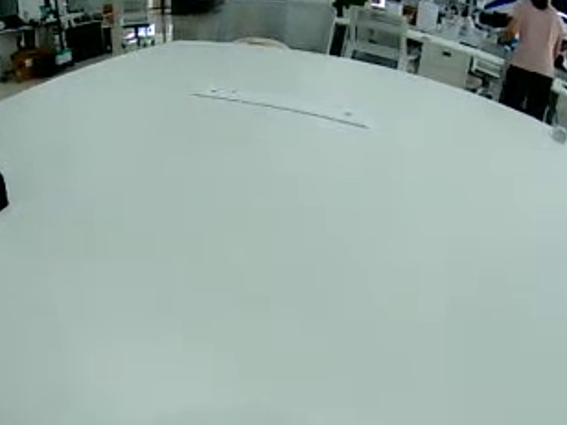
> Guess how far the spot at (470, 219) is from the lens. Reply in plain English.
Estimated at 39 cm.
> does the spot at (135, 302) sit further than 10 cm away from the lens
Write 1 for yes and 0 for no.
1
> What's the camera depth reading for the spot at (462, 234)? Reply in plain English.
The spot at (462, 234) sits about 36 cm away.
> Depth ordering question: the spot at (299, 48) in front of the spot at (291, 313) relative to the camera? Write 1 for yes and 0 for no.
0
